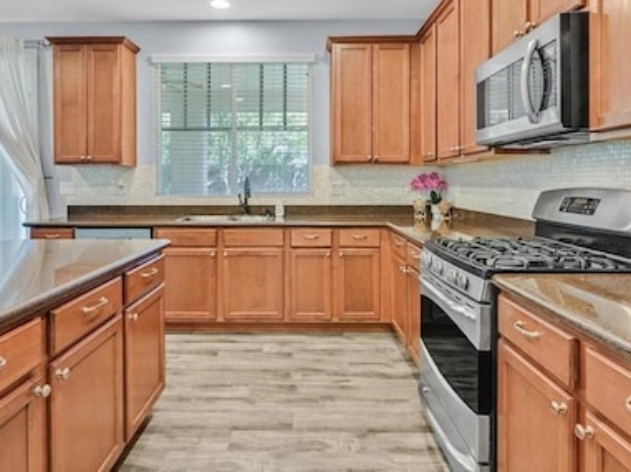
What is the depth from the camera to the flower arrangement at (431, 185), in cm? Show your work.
Edge pixels: (409, 186), (448, 186)
True span parallel to the image plane ~ 31.4 cm
Apparent span = 448 - 409 = 39 px
Focal length ~ 500 px
Distance from the camera = focal length * true span / apparent span = 500 * 31.4 / 39 = 402.6 cm
